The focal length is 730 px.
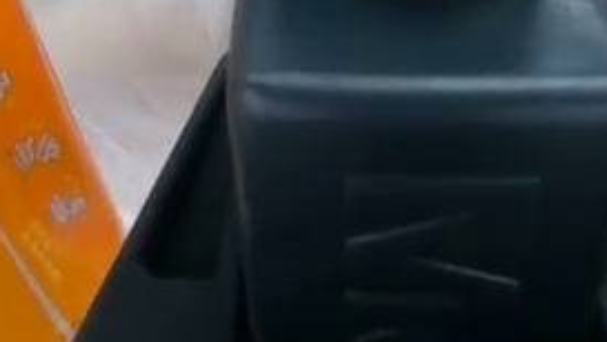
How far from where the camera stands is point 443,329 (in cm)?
7.0

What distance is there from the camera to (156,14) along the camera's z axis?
0.701 ft

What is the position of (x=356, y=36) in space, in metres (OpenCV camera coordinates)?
(0.004, -0.011, 0.059)

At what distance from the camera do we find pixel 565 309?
0.068m

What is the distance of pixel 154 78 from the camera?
205 mm

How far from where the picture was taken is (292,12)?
6.2 centimetres

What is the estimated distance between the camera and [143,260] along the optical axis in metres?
0.082

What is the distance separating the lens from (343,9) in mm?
62

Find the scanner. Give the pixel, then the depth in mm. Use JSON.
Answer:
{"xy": [428, 136], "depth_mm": 57}

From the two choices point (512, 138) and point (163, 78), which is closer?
point (512, 138)

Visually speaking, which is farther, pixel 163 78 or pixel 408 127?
pixel 163 78

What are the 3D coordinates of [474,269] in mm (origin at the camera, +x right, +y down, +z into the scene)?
(15, 9, 65)

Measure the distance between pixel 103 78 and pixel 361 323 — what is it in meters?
0.153

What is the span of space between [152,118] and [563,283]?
14.7 cm

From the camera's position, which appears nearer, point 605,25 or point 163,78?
point 605,25

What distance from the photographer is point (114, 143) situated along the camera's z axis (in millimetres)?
191

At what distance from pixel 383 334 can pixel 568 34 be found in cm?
3.3
